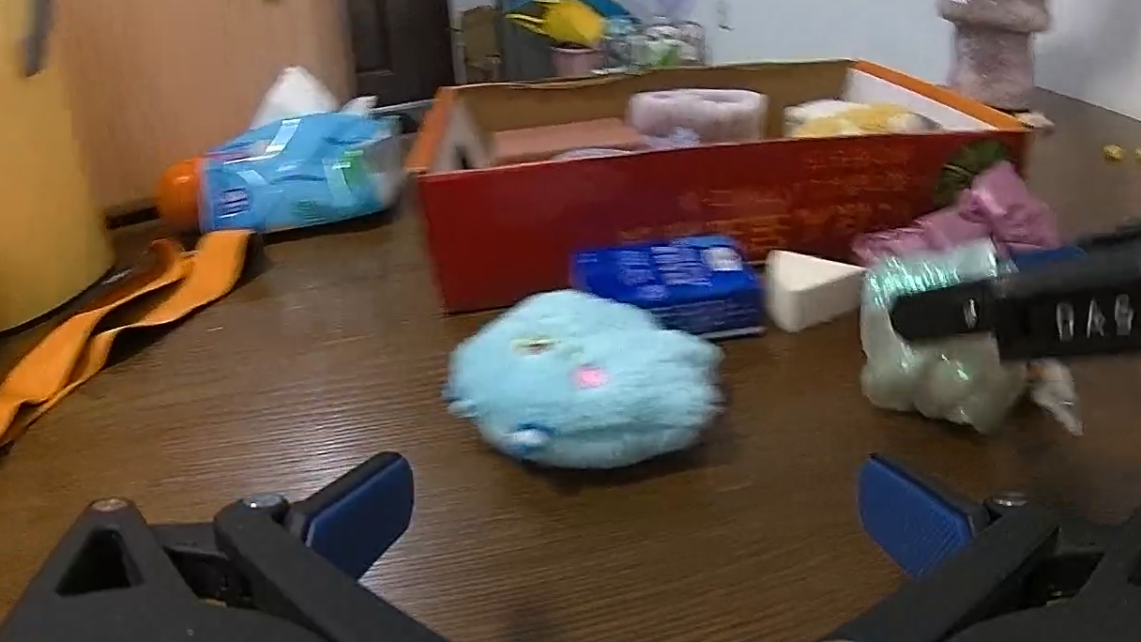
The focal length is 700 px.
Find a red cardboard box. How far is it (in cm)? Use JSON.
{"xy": [503, 229], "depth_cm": 31.2}
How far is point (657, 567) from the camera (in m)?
0.189
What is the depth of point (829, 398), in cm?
25.7
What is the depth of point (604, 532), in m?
0.202
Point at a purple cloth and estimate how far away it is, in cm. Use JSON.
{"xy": [998, 212], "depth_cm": 29.5}
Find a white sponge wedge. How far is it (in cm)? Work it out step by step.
Pixel: (811, 292)
Endpoints: (806, 327), (816, 258)
Size in pixels = sqrt((816 - 806)**2 + (327 - 258)**2) = 70 px
Real size ~ 3.2 cm
Distance = focal length * real size / size in pixels = 700 * 3.2 / 70 = 32.0 cm
